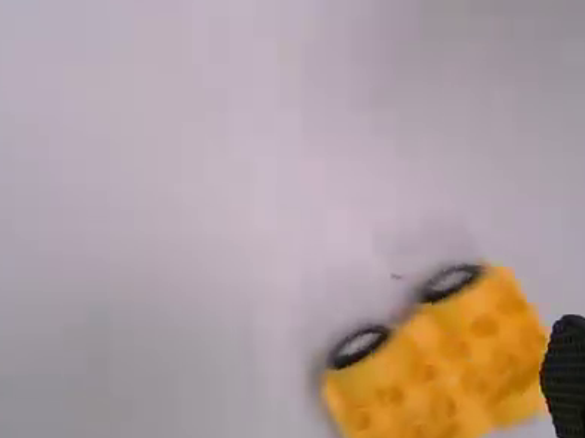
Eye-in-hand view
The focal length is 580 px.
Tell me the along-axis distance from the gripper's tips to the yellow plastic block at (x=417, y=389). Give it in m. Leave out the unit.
0.091
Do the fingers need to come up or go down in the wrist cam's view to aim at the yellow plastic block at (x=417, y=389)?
down
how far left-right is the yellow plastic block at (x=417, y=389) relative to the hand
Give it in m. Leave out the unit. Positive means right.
+0.059
